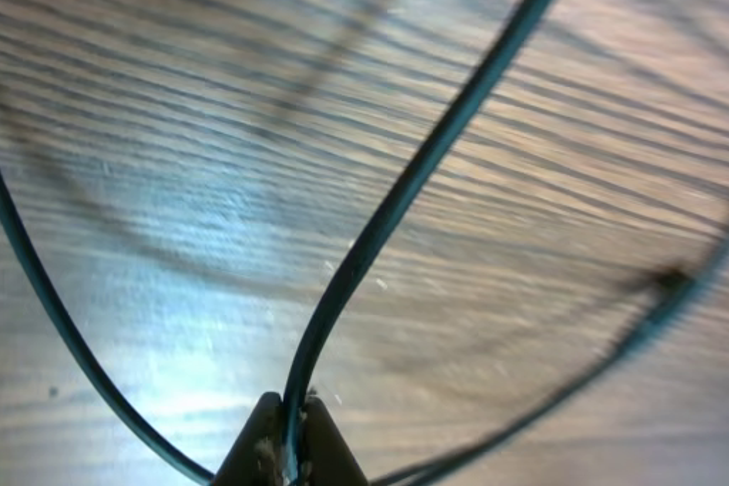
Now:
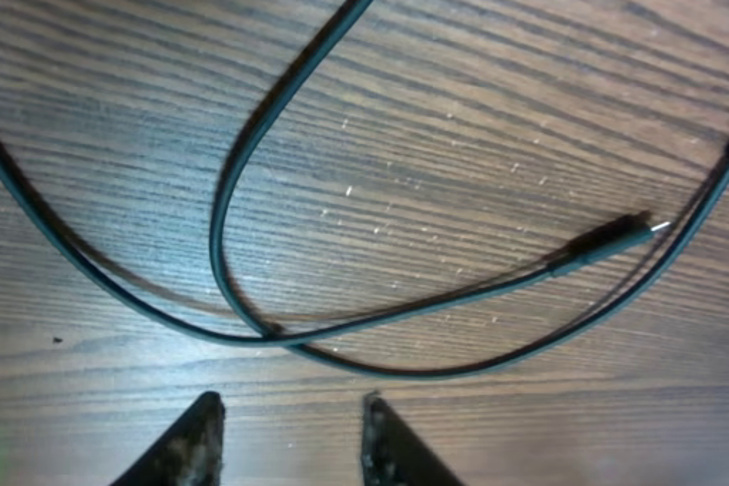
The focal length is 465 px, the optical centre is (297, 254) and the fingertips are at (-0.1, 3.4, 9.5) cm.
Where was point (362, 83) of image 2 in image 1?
[368, 142]
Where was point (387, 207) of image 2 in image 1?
[393, 261]
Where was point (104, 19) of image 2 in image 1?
[109, 82]
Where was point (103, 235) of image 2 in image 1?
[103, 291]
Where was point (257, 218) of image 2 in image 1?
[259, 272]
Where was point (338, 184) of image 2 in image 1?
[343, 239]
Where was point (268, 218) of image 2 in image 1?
[271, 271]
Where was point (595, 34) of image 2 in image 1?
[600, 96]
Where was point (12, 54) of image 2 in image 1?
[15, 116]
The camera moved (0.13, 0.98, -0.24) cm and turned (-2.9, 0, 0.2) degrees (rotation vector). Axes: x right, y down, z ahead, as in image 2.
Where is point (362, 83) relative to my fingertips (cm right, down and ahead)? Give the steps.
In image 1: (368, 142)
Lens distortion: small
With the camera's turn undone = (368, 142) rotated by (2.9, 0, -0.2) degrees = (369, 117)
Shift in y = 117 - 83 = 34 px
Pixels from centre = 117 - 254 = -137 px
Depth = (focal length × move down - pixels from centre × move ahead) / shift = (465 × 0.98 - (-137) × (-0.24)) / 34 = (455.7 - 32.88) / 34 = 422.82 / 34 = 12.4 cm
Right of the camera = (x - centre x) × depth / focal length = (362 - 297) × 12.4 / 465 = 1.7 cm
Down from the camera = (y - centre y) × depth / focal length = (83 - 254) × 12.4 / 465 = -4.6 cm
From the fingertips = (right, down, depth) - fingertips = (1.7, -4.6, 12.4) - (-0.1, 3.4, 9.5) = (1.8, -8.0, 2.9) cm
If I closed now, would that point be between the fingertips? no
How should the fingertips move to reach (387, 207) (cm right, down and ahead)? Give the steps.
In image 1: (393, 261)
Lens distortion: small
With the camera's turn undone = (393, 261) rotated by (2.9, 0, -0.2) degrees = (393, 237)
Shift in y = 237 - 207 = 30 px
Pixels from centre = 237 - 254 = -17 px
Depth = (focal length × move down - pixels from centre × move ahead) / shift = (465 × 0.98 - (-17) × (-0.24)) / 30 = (455.7 - 4.08) / 30 = 451.62 / 30 = 15.1 cm
Right of the camera = (x - centre x) × depth / focal length = (387 - 297) × 15.1 / 465 = 2.9 cm
Down from the camera = (y - centre y) × depth / focal length = (207 - 254) × 15.1 / 465 = -1.5 cm
From the fingertips = (right, down, depth) - fingertips = (2.9, -1.5, 15.1) - (-0.1, 3.4, 9.5) = (3.0, -4.9, 5.6) cm
If I closed now, would that point be between the fingertips? no
